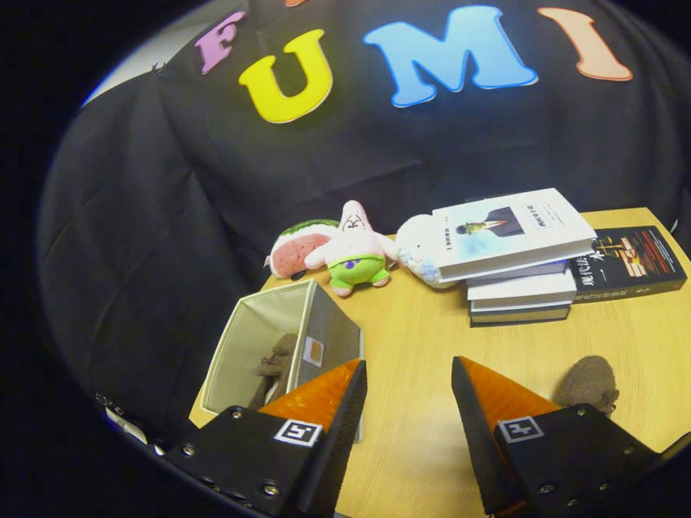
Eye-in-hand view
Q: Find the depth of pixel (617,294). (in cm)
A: About 23.3 cm.
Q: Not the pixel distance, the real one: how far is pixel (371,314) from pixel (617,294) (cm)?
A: About 47.8 cm.
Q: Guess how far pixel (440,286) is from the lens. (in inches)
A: About 17.8 in.
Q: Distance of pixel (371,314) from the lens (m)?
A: About 0.517 m.
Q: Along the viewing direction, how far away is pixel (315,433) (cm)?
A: About 6.9 cm.
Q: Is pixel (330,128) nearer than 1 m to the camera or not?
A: Yes.
